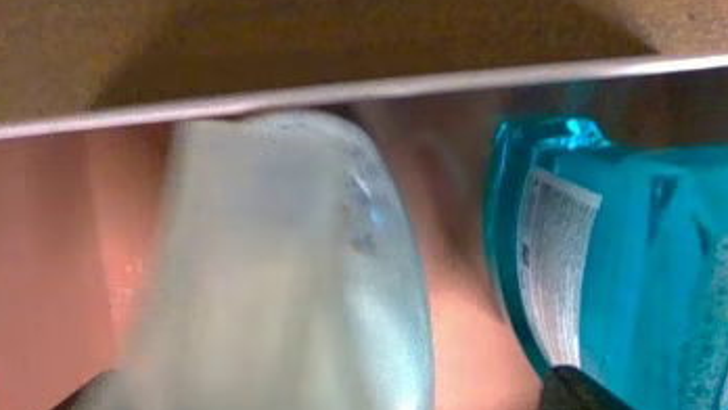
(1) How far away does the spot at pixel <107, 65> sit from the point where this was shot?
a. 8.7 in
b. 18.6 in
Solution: a
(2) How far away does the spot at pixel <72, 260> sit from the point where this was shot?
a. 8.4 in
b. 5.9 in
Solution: a
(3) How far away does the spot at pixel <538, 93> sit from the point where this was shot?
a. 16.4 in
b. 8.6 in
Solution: b
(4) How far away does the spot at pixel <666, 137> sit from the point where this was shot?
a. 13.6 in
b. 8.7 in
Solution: b
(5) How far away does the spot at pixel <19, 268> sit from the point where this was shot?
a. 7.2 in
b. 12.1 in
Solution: a
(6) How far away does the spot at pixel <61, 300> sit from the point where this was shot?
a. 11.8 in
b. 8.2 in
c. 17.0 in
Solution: b
